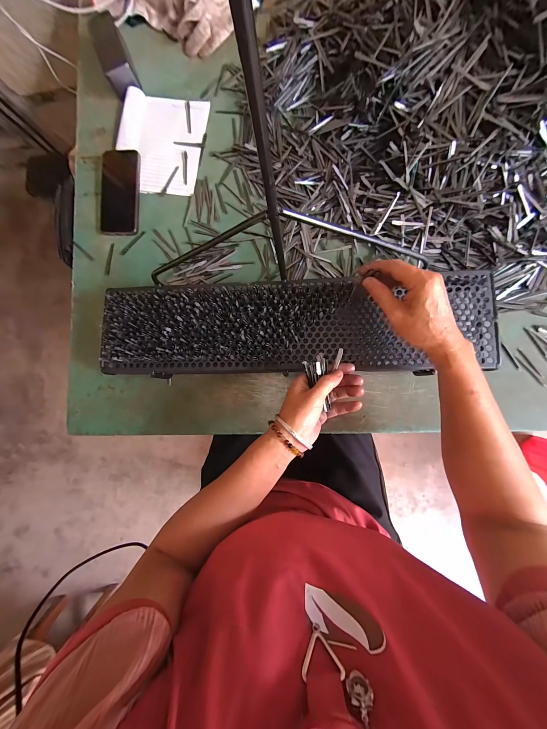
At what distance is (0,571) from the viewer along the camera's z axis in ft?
3.871

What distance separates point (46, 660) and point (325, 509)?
79.8 cm

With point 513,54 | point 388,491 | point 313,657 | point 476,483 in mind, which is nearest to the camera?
point 313,657

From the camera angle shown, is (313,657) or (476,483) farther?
(476,483)

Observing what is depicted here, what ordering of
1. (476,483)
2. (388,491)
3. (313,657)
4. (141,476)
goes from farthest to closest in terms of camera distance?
(141,476) > (388,491) > (476,483) > (313,657)

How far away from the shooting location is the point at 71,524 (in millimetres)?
1139

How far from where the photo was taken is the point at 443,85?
38.6 cm

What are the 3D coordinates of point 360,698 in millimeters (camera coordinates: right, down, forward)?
(57, 218, 163)

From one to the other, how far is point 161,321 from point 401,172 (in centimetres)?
46.1

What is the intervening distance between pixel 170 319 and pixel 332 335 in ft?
0.825

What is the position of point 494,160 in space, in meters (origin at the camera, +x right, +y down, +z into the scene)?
(0.335, -0.308, 0.379)

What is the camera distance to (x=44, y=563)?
1.165 m

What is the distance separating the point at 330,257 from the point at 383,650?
487mm

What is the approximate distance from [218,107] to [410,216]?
1.444 ft

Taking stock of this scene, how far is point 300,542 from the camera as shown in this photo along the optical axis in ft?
0.857

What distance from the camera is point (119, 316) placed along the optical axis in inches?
15.85

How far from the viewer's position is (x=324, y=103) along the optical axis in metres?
0.479

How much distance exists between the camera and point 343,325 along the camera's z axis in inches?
14.94

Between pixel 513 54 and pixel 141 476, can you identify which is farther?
pixel 141 476

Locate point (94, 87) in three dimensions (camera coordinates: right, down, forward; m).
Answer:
(-0.389, -0.601, 0.544)

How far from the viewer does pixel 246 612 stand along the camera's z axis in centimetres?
19.9

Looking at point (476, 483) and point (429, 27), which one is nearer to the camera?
point (476, 483)

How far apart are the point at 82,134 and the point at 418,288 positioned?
28.62 inches
